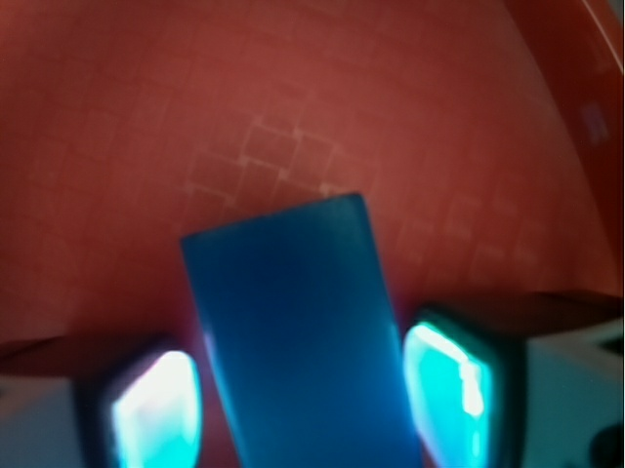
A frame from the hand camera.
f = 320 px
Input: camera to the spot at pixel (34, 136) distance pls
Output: 6.8 cm
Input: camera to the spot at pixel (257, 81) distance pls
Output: 7.0 cm
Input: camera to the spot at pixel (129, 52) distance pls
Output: 6.8 cm
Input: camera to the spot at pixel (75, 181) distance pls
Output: 6.9 cm
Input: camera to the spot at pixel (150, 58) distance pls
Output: 6.9 cm
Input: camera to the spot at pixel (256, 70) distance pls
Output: 7.0 cm
